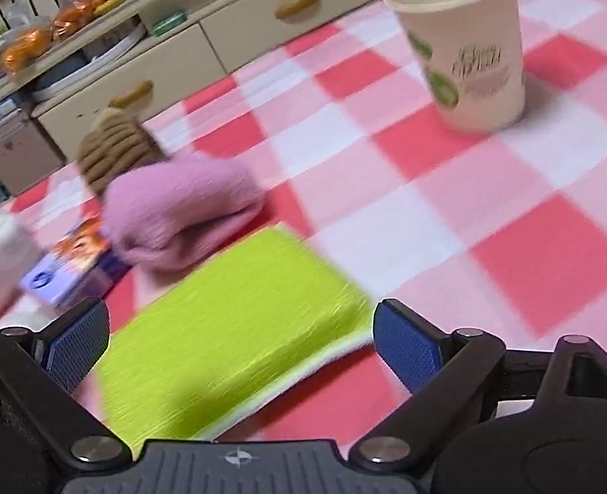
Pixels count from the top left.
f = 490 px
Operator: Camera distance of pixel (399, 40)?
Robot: about 0.362 m
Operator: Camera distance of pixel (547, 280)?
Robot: about 0.181 m
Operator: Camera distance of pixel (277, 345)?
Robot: about 0.188 m
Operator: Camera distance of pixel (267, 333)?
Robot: about 0.194 m
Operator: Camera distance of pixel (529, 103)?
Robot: about 0.254 m
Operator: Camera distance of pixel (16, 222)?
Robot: about 0.310 m
